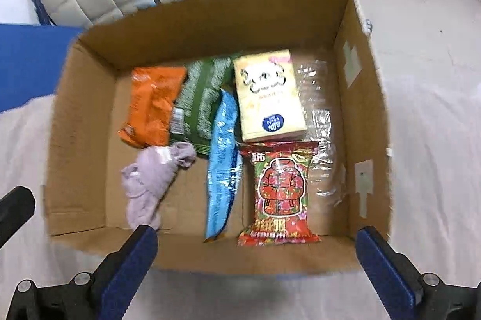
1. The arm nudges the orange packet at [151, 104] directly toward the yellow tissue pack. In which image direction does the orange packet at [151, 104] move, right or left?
right
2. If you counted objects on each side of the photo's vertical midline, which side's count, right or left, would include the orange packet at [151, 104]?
left
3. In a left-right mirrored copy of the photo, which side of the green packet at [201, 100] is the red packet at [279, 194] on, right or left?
left
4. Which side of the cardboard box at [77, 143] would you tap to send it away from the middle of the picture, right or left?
right
